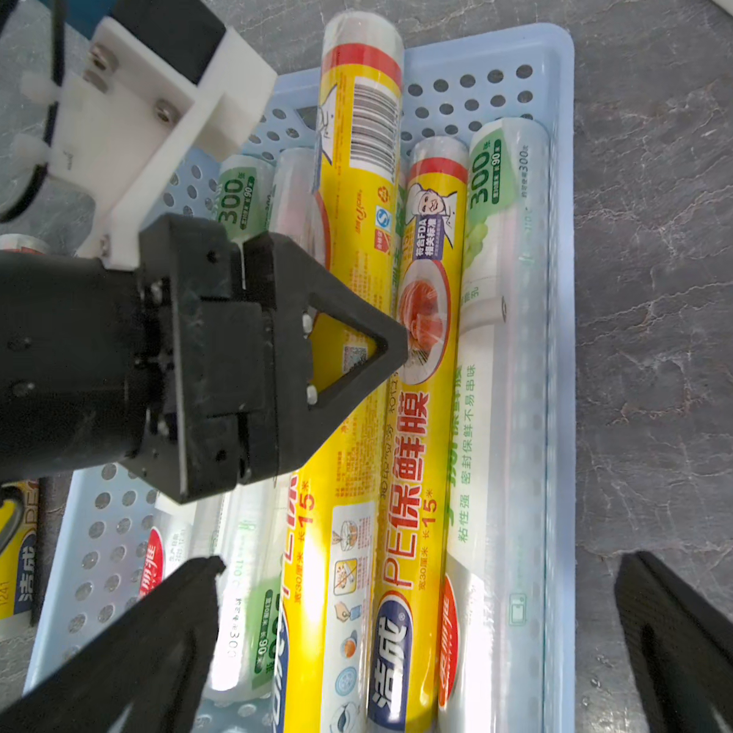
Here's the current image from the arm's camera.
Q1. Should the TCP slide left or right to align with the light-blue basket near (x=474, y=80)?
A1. right

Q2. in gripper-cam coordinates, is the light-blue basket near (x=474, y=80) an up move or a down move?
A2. up

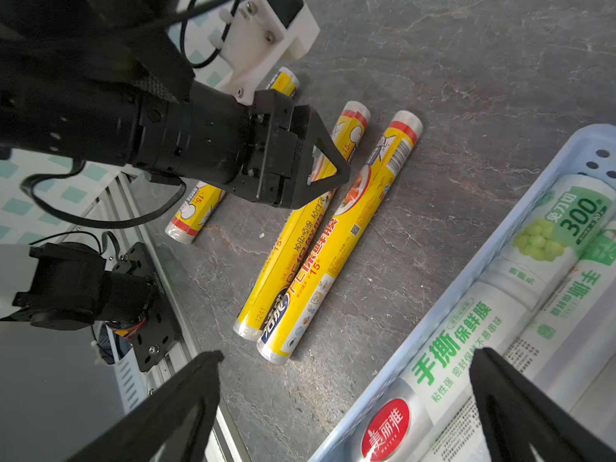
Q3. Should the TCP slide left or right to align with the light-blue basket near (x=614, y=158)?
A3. right

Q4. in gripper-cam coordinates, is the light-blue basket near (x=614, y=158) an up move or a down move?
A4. up

